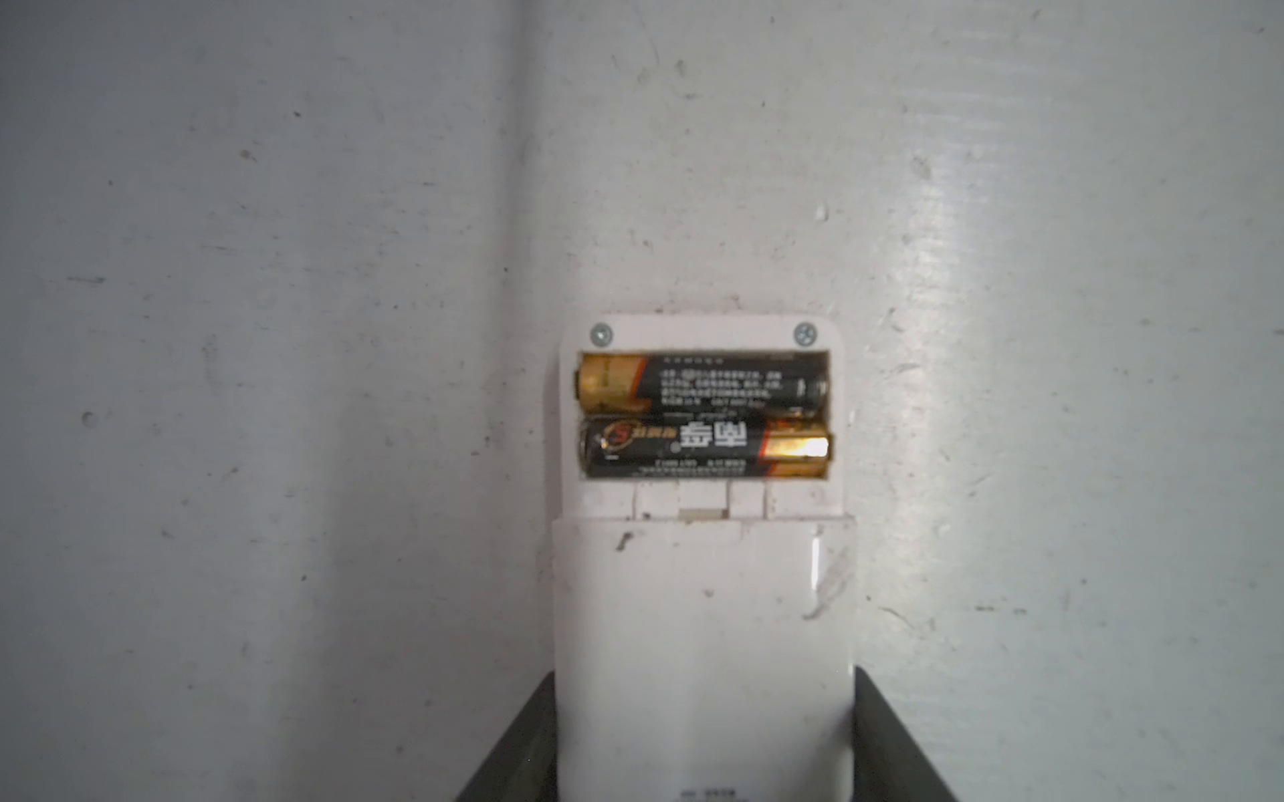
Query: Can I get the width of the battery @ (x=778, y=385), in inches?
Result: Somewhere near 0.4 in.
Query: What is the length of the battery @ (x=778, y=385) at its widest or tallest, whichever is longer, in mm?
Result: 50 mm end to end.
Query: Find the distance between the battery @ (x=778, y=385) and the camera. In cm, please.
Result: About 9.0 cm from the camera.
